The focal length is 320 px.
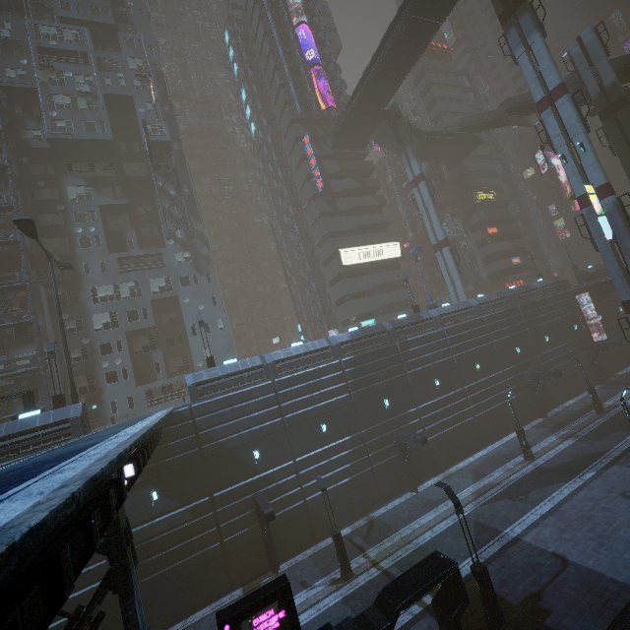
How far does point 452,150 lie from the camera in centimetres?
5025

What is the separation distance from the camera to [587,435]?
26.7 meters

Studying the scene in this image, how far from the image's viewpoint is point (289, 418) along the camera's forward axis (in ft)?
77.9

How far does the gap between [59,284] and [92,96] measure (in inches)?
850

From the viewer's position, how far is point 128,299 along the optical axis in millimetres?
34500

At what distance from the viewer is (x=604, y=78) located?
101 feet

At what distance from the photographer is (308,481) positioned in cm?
2338

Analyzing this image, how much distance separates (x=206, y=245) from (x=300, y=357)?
2189cm

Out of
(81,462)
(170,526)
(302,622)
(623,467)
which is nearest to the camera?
(81,462)

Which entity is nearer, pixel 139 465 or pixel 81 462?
pixel 81 462

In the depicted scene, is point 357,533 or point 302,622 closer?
point 302,622

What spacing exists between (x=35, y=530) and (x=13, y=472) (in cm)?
663

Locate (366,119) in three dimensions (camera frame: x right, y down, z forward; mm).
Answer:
(6932, -26208, 42250)

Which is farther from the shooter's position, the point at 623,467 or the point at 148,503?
the point at 623,467

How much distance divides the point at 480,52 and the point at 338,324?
77.4 meters

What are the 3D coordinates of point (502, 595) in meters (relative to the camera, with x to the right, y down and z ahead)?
(8.53, 12.74, 14.33)

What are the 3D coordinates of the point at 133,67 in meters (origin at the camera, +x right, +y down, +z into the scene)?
(-21.89, -29.84, 37.97)

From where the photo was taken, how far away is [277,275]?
226 feet

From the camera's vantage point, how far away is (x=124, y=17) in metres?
42.0

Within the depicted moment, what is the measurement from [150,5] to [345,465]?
349ft

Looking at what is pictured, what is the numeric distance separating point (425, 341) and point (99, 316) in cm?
3352

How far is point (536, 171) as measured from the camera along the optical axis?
6825 cm

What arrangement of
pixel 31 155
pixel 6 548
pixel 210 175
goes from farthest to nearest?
pixel 210 175 > pixel 31 155 > pixel 6 548
